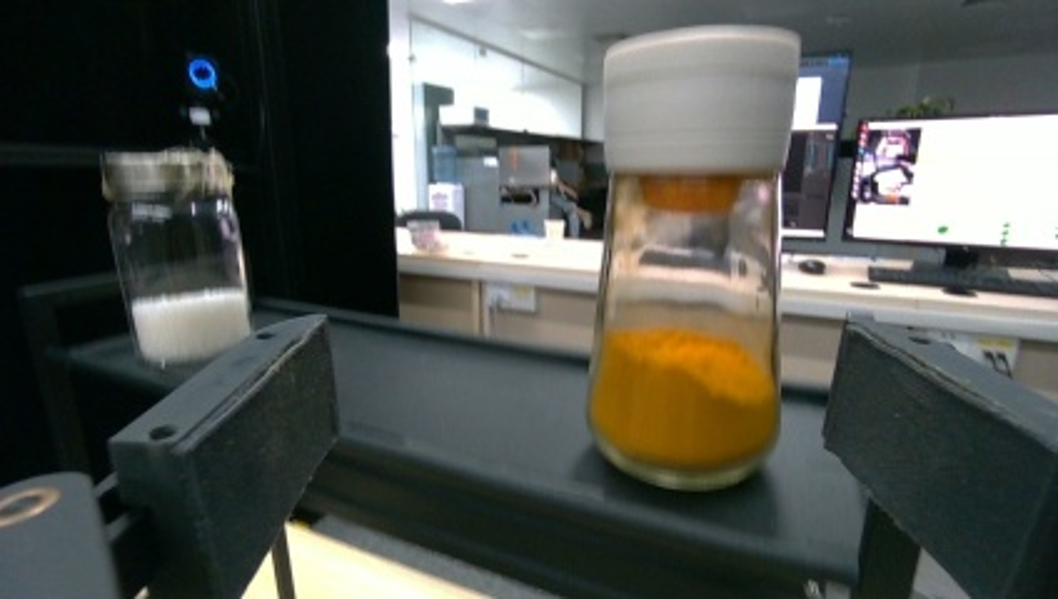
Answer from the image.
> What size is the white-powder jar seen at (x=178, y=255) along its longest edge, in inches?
3.8 in
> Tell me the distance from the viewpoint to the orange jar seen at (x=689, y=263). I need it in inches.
5.9 in
